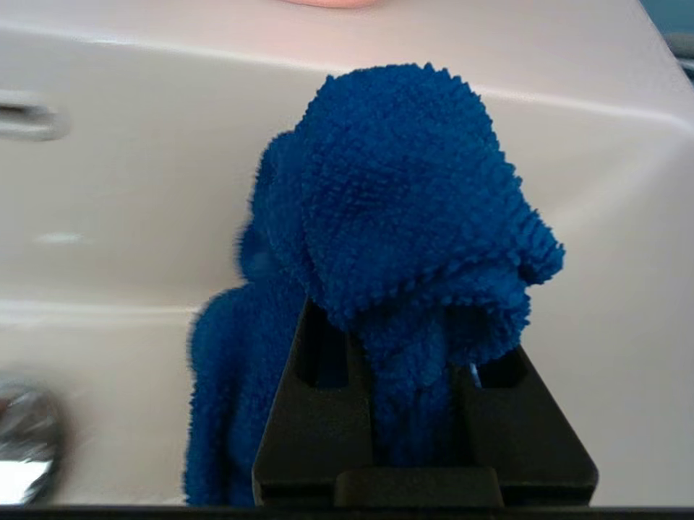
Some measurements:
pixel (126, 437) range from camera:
0.220m
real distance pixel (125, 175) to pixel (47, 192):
0.036m
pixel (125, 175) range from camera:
0.209m
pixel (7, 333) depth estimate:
0.237m
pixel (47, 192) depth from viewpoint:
0.210m
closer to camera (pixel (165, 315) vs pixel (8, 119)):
pixel (8, 119)
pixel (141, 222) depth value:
0.222m
